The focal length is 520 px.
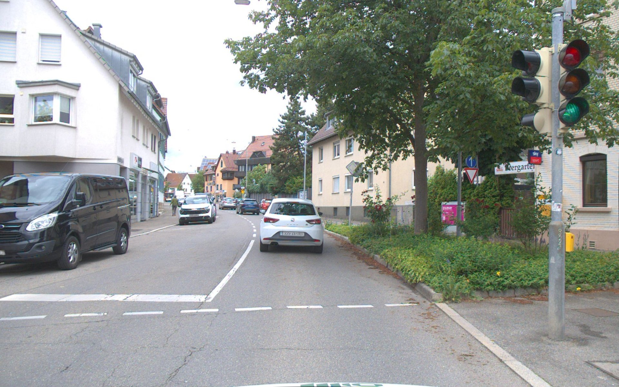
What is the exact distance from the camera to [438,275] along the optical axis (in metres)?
8.15

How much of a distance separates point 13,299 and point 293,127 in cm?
5078

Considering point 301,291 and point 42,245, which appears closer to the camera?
point 301,291

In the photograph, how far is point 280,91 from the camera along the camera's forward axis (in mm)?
13707

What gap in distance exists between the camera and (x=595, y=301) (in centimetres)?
772

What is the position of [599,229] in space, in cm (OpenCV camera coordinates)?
(1036, 135, 1889)

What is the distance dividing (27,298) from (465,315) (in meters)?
6.09

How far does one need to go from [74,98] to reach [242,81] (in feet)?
47.5

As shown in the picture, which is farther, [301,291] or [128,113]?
[128,113]

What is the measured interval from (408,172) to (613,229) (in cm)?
1788

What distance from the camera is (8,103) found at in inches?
997

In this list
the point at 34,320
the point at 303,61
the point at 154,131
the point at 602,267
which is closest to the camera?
the point at 34,320

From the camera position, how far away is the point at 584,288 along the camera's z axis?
8847 mm

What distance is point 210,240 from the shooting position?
1783 cm

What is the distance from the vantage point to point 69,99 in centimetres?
2413

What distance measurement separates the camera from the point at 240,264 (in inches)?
443

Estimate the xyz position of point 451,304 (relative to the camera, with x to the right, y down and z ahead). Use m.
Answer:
(1.89, 1.50, 7.21)

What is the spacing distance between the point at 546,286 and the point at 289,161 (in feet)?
165

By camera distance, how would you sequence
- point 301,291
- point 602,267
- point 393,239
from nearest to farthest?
point 301,291, point 602,267, point 393,239

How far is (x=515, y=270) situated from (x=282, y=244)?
642cm

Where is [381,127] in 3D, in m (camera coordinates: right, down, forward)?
(1.93, -1.72, 14.86)

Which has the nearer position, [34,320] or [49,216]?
[34,320]

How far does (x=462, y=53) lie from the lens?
9255mm
